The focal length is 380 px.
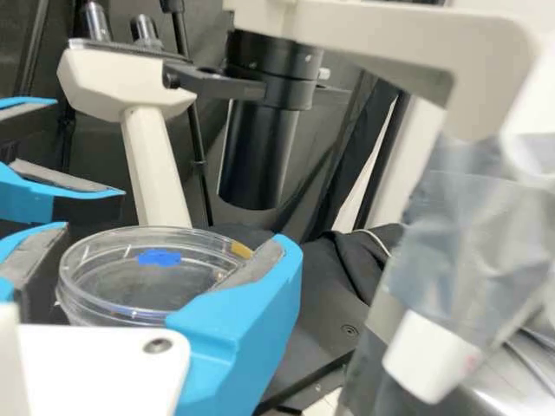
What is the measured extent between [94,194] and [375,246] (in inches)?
25.79

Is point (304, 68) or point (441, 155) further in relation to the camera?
point (304, 68)

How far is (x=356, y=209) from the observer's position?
1082 millimetres

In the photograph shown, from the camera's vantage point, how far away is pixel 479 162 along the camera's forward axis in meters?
0.117

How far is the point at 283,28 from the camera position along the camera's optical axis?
20.1cm

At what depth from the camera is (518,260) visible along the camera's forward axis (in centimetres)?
10.9

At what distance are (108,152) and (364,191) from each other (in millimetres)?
656

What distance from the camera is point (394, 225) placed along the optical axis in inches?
38.15

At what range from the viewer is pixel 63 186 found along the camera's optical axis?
0.271 metres

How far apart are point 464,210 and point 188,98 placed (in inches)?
14.77

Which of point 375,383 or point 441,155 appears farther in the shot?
point 375,383

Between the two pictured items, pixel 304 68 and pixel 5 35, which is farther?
pixel 5 35

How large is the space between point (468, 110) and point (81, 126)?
2.725 ft

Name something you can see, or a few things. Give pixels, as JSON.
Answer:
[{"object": "petri dish", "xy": [131, 282]}]

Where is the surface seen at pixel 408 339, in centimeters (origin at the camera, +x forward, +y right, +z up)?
(12.3, 4.1, -4.3)

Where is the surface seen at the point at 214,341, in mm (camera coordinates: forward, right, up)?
(72, -13, -25)

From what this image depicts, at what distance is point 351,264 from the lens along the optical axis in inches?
28.75

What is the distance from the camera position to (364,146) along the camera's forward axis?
39.76 inches
